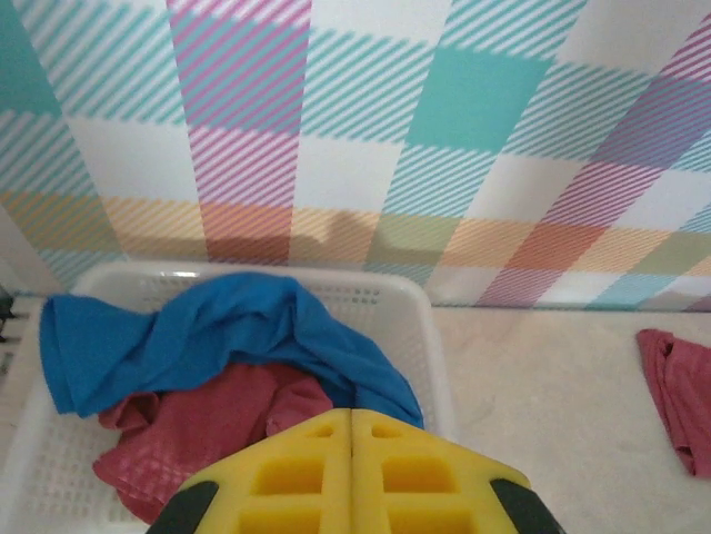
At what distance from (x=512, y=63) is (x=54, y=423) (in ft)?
1.470

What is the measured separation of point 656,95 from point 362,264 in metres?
0.310

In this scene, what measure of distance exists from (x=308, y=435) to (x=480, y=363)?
51.0 centimetres

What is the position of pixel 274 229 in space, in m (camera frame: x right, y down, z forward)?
(-0.076, -0.039, 0.445)

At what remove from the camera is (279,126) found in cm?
34.0

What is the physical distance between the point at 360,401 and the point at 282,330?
3.99 inches

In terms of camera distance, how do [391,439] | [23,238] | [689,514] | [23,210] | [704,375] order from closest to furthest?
[391,439], [23,210], [23,238], [689,514], [704,375]

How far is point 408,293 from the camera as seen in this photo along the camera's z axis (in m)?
0.461

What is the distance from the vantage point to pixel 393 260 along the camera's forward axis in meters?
0.507

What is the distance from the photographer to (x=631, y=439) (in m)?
0.525

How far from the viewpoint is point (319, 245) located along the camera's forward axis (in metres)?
0.472

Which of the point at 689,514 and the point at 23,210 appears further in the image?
the point at 689,514

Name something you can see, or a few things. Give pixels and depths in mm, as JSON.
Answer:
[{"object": "basket", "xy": [432, 327], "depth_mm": 443}]

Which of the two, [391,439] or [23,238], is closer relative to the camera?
[391,439]

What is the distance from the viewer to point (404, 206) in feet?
1.408

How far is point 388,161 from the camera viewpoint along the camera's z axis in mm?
379

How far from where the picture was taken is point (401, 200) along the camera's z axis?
423 millimetres

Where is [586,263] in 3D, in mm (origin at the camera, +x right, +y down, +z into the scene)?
(295, -7, 539)
